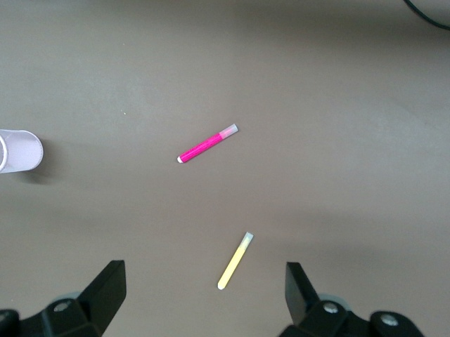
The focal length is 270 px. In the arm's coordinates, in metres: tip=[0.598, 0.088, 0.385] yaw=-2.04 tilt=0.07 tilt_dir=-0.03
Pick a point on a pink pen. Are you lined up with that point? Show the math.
Pink pen: at (207, 143)
Spot straight below the gripper: (225, 188)
Gap right in the picture ≈ -0.033 m
Gap up in the picture ≈ 0.092 m
Picture right, in the arm's axes = (cos(yaw), sin(yaw)) = (cos(-2.04), sin(-2.04)) = (-0.452, -0.892)
Picture up, in the arm's axes = (-sin(yaw), cos(yaw)) = (0.892, -0.452)
Move = gap right × picture right + gap up × picture up = -0.033 × (-0.452, -0.892) + 0.092 × (0.892, -0.452) = (0.097, -0.012) m
Target = tip + move = (0.598, 0.088) + (0.097, -0.012) = (0.695, 0.076) m
Distance to move = √(0.097² + (-0.012)²) = 0.098 m
Lined up (within 0.02 m)? 0.098 ≥ 0.02, so no
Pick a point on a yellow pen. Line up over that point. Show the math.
Yellow pen: at (235, 261)
Spot straight below the gripper: (225, 188)
Gap right in the picture ≈ 0.018 m
Gap up in the picture ≈ -0.151 m
Picture right, in the arm's axes = (cos(yaw), sin(yaw)) = (cos(-2.04), sin(-2.04)) = (-0.452, -0.892)
Picture up, in the arm's axes = (-sin(yaw), cos(yaw)) = (0.892, -0.452)
Move = gap right × picture right + gap up × picture up = 0.018 × (-0.452, -0.892) + (-0.151) × (0.892, -0.452) = (-0.143, 0.052) m
Target = tip + move = (0.598, 0.088) + (-0.143, 0.052) = (0.455, 0.140) m
Distance to move = √((-0.143)² + 0.052²) = 0.152 m
Lined up before the move (within 0.02 m)? 0.152 ≥ 0.02, so no
